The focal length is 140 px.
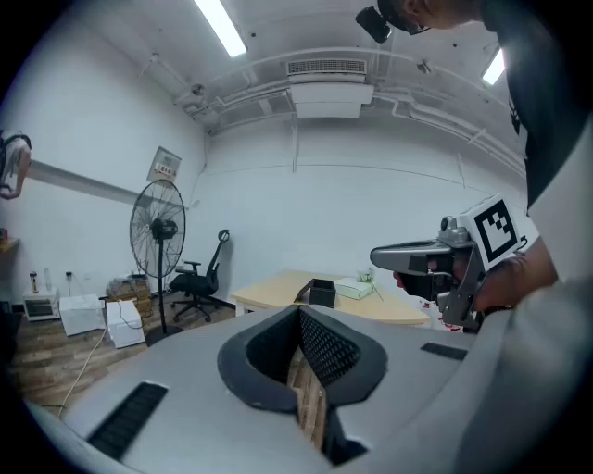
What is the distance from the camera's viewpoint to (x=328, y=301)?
2.001 feet

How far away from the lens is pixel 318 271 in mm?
1562

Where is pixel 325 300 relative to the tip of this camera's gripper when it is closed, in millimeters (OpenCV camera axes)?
(124, 245, 503)

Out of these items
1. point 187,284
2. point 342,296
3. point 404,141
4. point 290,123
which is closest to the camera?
point 342,296

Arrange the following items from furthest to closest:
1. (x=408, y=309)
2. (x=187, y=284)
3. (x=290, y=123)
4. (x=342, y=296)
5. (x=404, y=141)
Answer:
(x=290, y=123)
(x=404, y=141)
(x=187, y=284)
(x=342, y=296)
(x=408, y=309)

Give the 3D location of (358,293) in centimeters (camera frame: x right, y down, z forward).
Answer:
(34.6, 32.2, 73.0)

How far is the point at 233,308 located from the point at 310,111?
290.9 centimetres

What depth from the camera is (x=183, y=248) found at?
2033mm

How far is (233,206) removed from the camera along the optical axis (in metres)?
1.879

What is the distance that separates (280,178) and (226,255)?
130.3cm

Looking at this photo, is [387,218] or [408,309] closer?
[408,309]

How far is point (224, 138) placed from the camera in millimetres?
2090

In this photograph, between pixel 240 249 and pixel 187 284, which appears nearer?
pixel 187 284

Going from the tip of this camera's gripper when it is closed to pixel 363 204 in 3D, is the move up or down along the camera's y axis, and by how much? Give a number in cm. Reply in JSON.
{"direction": "up", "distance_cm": 43.5}

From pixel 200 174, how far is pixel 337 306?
2774 millimetres

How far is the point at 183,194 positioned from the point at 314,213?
2.077 meters

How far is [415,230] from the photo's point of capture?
1369 mm

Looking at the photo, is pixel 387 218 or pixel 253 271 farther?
pixel 253 271

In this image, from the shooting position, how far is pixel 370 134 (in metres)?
1.580

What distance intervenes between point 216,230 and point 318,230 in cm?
147.6

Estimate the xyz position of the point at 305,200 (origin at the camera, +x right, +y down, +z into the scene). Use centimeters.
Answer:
(9.6, -44.4, 167.4)

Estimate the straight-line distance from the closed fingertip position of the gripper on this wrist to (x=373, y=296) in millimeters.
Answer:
883

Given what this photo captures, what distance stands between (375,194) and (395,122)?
135.5cm

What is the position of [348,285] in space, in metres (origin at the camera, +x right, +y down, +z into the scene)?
(0.314, 0.300, 0.802)

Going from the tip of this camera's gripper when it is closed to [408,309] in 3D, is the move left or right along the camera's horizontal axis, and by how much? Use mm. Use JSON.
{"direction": "right", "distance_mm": 565}

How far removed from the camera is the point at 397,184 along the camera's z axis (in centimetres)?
146.0

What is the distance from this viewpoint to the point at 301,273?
141.8 centimetres
